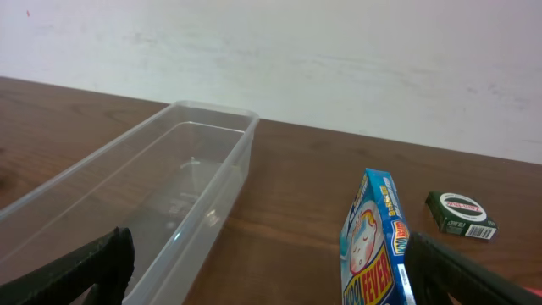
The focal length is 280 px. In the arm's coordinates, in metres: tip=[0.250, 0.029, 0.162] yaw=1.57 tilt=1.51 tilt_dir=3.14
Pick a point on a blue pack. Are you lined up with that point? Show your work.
Blue pack: at (375, 233)
Spot straight below the gripper: below the picture
Gap right in the picture: about 0.092 m
Gap up in the picture: about 0.102 m
Picture right, in the arm's axes = (cos(yaw), sin(yaw)) = (cos(1.57), sin(1.57)) = (0.001, 1.000)
Picture up, in the arm's axes = (-sin(yaw), cos(yaw)) = (-1.000, 0.001)
Move = gap right * picture right + gap up * picture up = 0.092 * (0.001, 1.000) + 0.102 * (-1.000, 0.001) = (-0.102, 0.092) m
Goal = tip + move = (0.250, 0.029) + (-0.102, 0.092) = (0.148, 0.121) m
Distance to move = sqrt((-0.102)^2 + 0.092^2) = 0.137 m
Lined up (within 0.02 m)? 0.137 >= 0.02, so no
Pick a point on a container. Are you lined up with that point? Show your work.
Container: at (155, 185)
Spot straight below the gripper: below the picture
Gap right in the picture: about -0.150 m
Gap up in the picture: about 0.238 m
Picture right, in the arm's axes = (cos(yaw), sin(yaw)) = (cos(1.57), sin(1.57)) = (0.001, 1.000)
Picture up, in the arm's axes = (-sin(yaw), cos(yaw)) = (-1.000, 0.001)
Move = gap right * picture right + gap up * picture up = -0.150 * (0.001, 1.000) + 0.238 * (-1.000, 0.001) = (-0.238, -0.150) m
Goal = tip + move = (0.250, 0.029) + (-0.238, -0.150) = (0.012, -0.121) m
Distance to move = sqrt((-0.238)^2 + (-0.150)^2) = 0.281 m
Lined up (within 0.02 m)? 0.281 >= 0.02, so no
